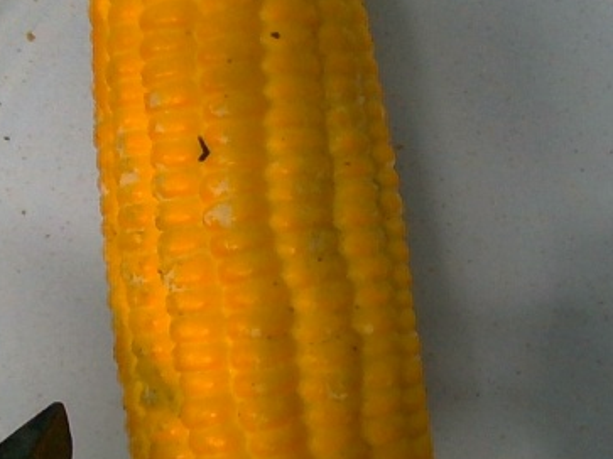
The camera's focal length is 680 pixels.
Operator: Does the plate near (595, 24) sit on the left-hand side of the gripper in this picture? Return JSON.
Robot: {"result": false}
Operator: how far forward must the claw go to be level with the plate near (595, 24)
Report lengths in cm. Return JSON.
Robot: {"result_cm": 6.1}
